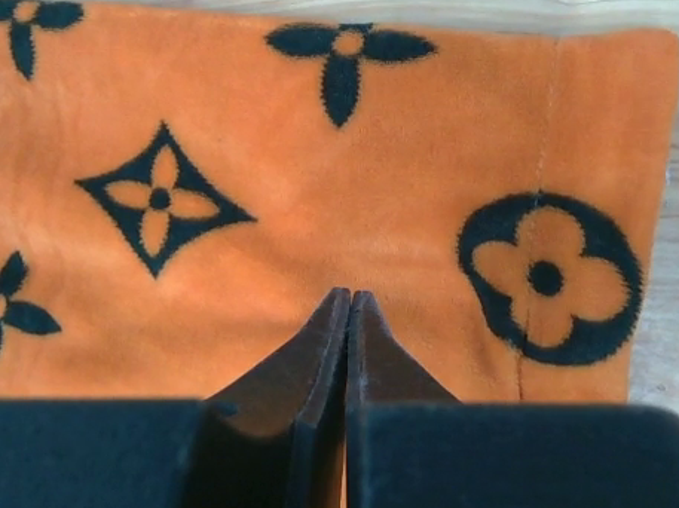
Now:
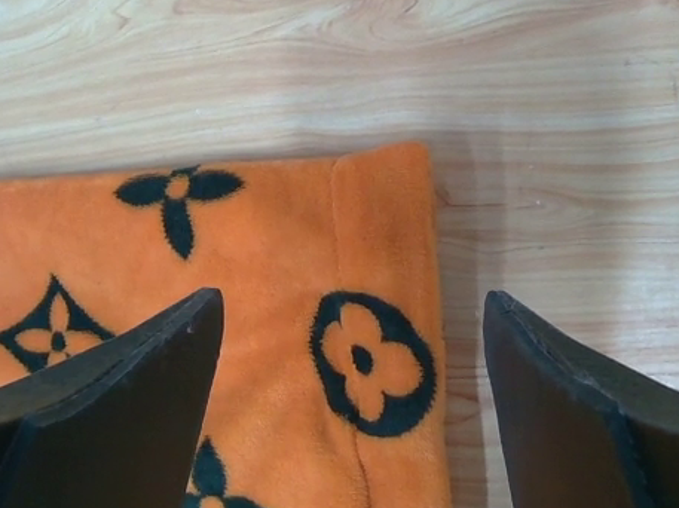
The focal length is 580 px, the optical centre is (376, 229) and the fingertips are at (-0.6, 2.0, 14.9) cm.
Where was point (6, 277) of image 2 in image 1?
[104, 116]
